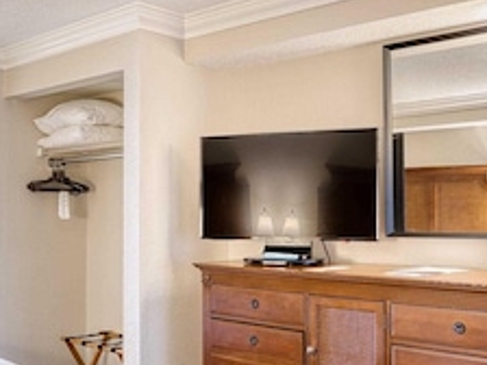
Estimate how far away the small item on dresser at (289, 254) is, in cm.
327.0
